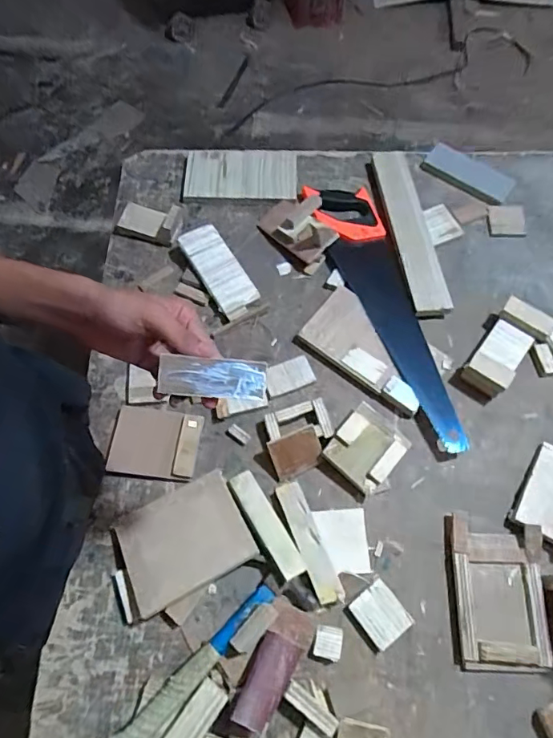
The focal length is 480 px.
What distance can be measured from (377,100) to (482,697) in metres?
2.602

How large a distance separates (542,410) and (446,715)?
438 mm

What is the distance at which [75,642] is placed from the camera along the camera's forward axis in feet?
2.003

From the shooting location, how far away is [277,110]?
235.2cm

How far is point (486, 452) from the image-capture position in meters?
0.729

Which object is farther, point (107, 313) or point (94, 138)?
point (94, 138)

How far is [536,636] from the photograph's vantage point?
59.2cm

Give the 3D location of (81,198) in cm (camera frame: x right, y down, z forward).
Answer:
(-86.0, -75.0, 212.3)

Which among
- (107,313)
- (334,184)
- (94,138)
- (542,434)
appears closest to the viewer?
(107,313)

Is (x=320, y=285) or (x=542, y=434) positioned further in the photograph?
(x=320, y=285)

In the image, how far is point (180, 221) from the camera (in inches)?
34.17

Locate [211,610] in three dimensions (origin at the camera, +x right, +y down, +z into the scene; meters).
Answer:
(-0.085, 0.317, 0.632)

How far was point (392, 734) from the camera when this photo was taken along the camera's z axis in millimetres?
583

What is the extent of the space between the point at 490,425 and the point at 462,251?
332 mm

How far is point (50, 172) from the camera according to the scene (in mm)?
2210

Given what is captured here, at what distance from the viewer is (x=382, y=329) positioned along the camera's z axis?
80.5 cm

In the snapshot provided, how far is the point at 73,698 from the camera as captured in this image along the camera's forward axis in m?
0.587

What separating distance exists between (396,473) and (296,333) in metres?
0.272

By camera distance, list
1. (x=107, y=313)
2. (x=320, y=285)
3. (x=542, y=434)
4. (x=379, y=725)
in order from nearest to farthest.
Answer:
(x=107, y=313), (x=379, y=725), (x=542, y=434), (x=320, y=285)

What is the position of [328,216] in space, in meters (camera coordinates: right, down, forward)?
(0.095, -0.274, 0.869)

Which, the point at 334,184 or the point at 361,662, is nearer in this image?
the point at 361,662

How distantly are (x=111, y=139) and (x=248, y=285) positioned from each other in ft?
6.274

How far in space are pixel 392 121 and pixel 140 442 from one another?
2357 mm
